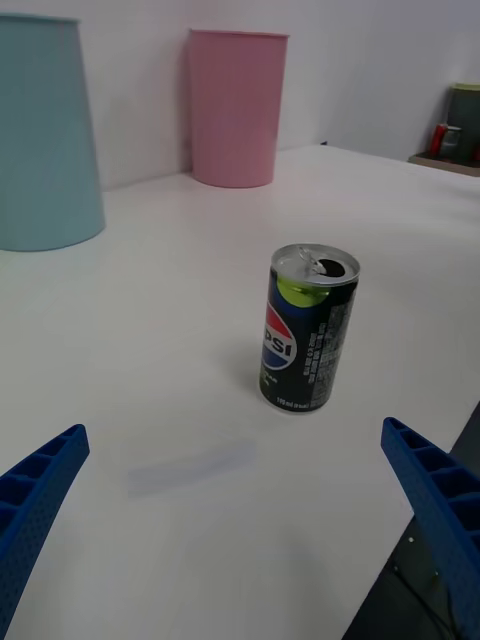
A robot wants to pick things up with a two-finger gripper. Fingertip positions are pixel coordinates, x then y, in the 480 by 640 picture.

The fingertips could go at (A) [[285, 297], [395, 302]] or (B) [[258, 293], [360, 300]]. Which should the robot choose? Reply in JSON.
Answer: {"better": "B", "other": "finger_hits_object"}

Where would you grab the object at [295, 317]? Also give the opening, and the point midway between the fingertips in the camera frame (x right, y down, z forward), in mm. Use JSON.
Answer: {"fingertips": [[251, 293], [369, 310]], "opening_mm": 74, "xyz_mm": [44, -13, 248]}

